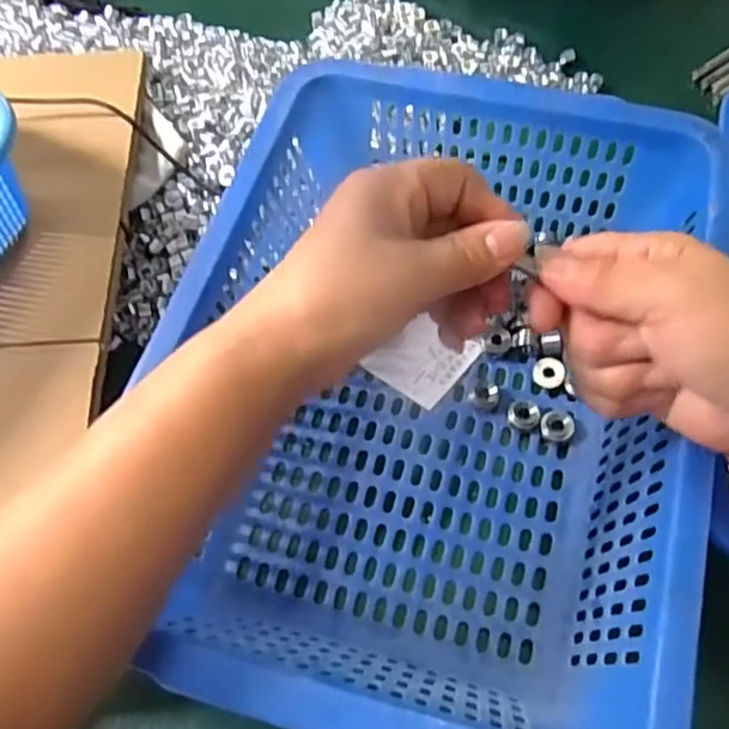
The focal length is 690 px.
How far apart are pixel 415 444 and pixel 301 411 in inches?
3.03

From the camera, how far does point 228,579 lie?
398mm

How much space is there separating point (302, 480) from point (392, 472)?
0.181ft

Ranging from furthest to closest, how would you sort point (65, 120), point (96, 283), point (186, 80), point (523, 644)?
point (186, 80), point (65, 120), point (96, 283), point (523, 644)

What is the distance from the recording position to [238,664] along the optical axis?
11.41 inches

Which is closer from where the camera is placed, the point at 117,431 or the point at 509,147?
the point at 117,431

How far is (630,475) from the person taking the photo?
1.142 feet

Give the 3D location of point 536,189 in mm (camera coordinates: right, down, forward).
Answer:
(112, -113, 446)

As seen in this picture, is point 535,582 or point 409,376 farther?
point 409,376

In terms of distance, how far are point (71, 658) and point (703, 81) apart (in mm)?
593

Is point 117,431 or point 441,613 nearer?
point 117,431

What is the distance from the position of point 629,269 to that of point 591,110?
174 millimetres

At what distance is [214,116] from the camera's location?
521mm

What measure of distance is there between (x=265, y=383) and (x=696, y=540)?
191 millimetres

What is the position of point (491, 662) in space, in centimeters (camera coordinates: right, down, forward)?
(6.8, 16.0, 36.9)

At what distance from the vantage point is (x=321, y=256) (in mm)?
266

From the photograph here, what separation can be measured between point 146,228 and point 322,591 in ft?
0.920

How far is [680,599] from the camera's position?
27.7 centimetres

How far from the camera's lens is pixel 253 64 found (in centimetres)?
55.4

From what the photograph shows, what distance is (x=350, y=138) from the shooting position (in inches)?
18.04

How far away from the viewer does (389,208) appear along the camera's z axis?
27.4 centimetres

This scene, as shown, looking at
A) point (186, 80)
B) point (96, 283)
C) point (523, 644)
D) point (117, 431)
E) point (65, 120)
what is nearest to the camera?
point (117, 431)

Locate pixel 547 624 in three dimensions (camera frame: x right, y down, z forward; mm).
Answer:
(100, 142, 375)
